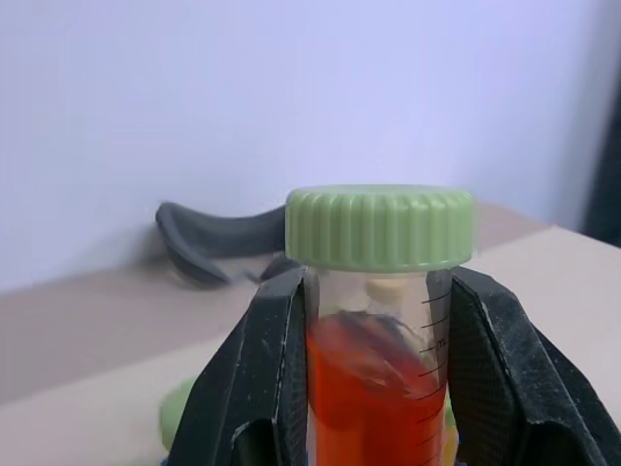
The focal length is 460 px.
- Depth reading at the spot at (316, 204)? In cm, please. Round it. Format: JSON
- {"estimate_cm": 7}
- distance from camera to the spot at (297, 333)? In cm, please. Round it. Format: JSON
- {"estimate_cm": 8}
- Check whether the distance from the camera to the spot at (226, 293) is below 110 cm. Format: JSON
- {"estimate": true}
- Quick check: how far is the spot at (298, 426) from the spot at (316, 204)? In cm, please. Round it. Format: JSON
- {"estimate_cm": 4}
